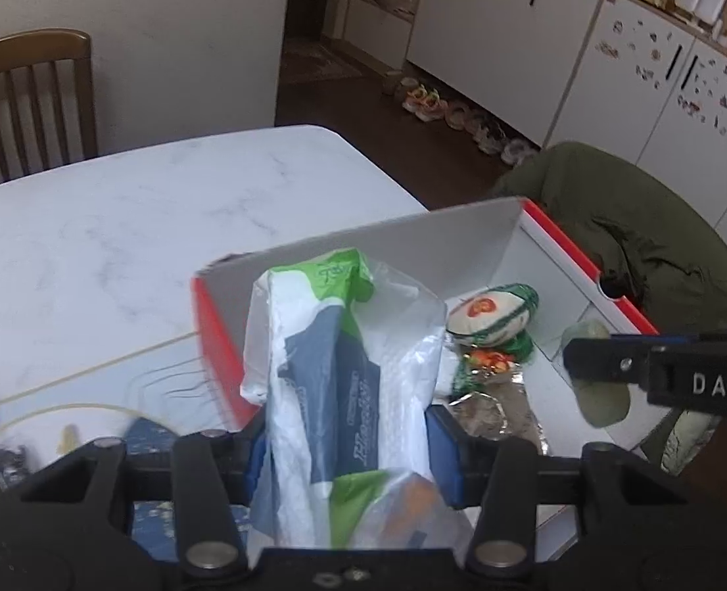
Question: Can you tell if the surface at [438, 261] is more than 10 inches away from the camera? Format: JSON
Answer: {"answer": true}

Question: Can you tell if the surface at [540, 34] is more than 90 inches away from the camera? Format: JSON
Answer: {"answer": false}

Question: Can you tell if the surface at [80, 192] is more than 30 inches away from the camera? Format: JSON
Answer: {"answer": false}

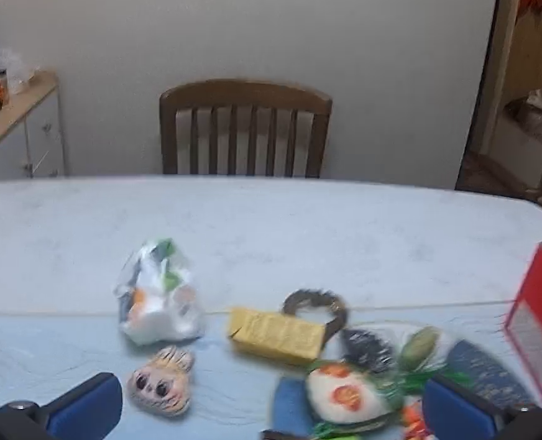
Question: Can you tell if the surface at [508, 66] is more than 60 inches away from the camera? Format: JSON
Answer: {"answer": true}

Question: Can you tell if the surface at [28, 195] is more than 10 inches away from the camera? Format: JSON
Answer: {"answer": true}

Question: Can you tell if the surface at [396, 89] is more than 100 inches away from the camera? Format: JSON
Answer: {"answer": false}

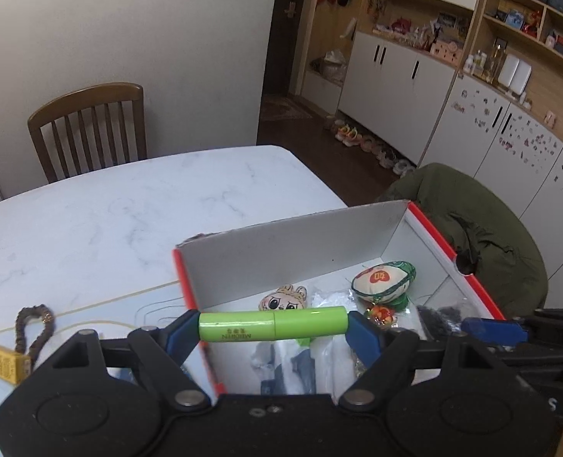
Question: Can you tell if the surface at [332, 154] is more than 170 inches away from the camera? Format: JSON
Answer: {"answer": false}

Question: Can you tell if the surface at [150, 148] is more than 29 inches away from the camera? Format: JSON
Answer: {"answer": true}

Question: Can you tell if the surface at [191, 60] is more than 70 inches away from the camera? Format: JSON
Answer: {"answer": false}

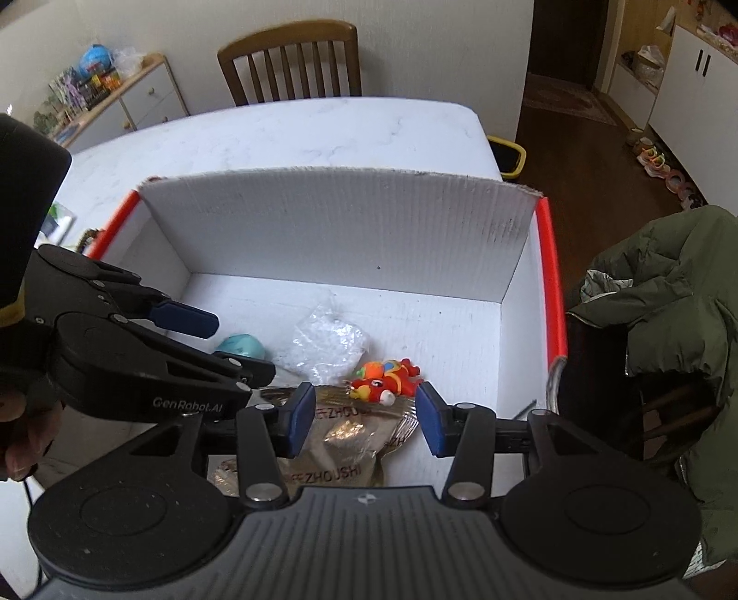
Question: Can you tell if the surface at [106, 285] is more than 4 inches away from the camera? Format: JSON
Answer: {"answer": true}

Question: Can you tell if the surface at [592, 148] is more than 30 inches away from the camera? Format: JSON
Answer: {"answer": true}

Question: Can you tell if the surface at [187, 469] is more than 4 inches away from the camera? Format: JSON
Answer: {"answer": false}

